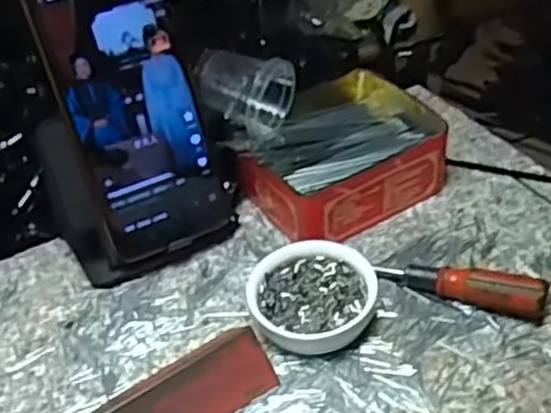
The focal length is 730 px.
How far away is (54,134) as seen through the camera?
43.1cm

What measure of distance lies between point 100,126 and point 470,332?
24.3 cm

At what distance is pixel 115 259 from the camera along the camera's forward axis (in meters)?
0.455

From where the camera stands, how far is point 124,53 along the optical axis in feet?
1.408

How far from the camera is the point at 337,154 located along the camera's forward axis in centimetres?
50.2

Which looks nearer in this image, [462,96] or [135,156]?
[135,156]

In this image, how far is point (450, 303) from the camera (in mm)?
426

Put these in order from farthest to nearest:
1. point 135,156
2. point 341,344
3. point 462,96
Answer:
point 462,96 → point 135,156 → point 341,344

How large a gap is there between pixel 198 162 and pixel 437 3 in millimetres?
353

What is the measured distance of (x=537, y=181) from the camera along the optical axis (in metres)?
0.510

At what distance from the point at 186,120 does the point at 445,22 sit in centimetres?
36.2

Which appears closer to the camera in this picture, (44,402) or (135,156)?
(44,402)

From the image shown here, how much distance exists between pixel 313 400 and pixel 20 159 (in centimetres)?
24.8

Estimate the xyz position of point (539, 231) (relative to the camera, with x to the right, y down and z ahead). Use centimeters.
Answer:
(17.1, 1.7, 47.0)

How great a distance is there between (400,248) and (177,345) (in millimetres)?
155

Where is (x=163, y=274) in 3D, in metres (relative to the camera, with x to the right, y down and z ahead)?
(-0.072, 0.045, 0.469)

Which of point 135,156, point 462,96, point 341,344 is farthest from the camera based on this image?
point 462,96

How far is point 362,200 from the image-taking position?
471 millimetres

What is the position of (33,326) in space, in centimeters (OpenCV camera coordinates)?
(-14.7, 7.4, 44.4)

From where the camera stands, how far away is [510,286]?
15.94 inches

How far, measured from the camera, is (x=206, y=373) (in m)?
0.380

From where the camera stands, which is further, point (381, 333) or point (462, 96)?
point (462, 96)

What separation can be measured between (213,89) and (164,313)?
0.157 metres
